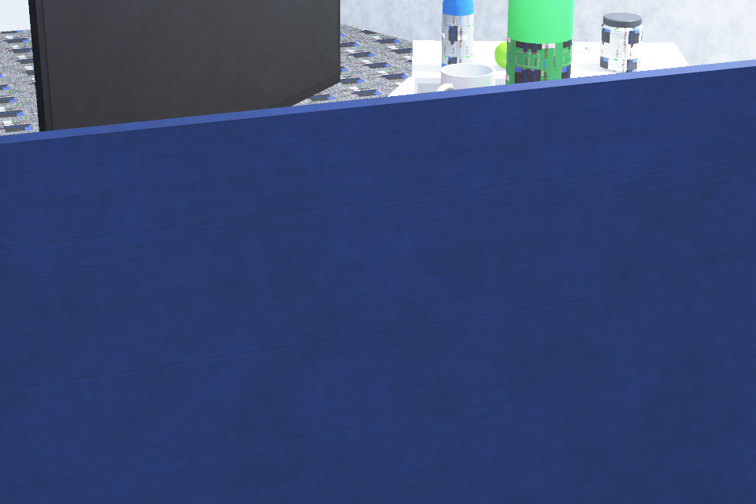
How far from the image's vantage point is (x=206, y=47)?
5.075ft

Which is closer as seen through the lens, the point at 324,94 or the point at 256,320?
the point at 256,320

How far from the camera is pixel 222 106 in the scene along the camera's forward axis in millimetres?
1594

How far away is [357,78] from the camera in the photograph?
538.5 centimetres

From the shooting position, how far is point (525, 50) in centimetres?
198.8

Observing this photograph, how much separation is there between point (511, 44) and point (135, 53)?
70.7 cm

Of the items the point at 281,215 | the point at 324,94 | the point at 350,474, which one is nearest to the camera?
the point at 281,215

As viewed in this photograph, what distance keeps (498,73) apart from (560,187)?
1785mm

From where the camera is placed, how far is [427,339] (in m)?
1.272

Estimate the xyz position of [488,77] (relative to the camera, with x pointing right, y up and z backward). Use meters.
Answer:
(0.154, 0.243, -2.088)

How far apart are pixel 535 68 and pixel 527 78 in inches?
0.73

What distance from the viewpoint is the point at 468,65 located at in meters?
2.145

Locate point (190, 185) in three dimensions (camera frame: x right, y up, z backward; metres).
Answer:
(-0.143, 0.051, -1.147)

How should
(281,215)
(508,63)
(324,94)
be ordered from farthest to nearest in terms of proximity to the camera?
(324,94) > (508,63) > (281,215)

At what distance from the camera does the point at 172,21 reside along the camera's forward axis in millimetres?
1484

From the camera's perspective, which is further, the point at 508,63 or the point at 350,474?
the point at 508,63

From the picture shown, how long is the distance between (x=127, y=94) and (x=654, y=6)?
3.820 m

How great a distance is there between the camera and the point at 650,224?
1314 mm

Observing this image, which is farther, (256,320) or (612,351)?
(612,351)

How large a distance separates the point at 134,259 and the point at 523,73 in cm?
96.3

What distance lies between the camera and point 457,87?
2.085 m

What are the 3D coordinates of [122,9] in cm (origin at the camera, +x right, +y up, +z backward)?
(-24.0, 22.8, -140.6)

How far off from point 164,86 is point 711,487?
664 millimetres
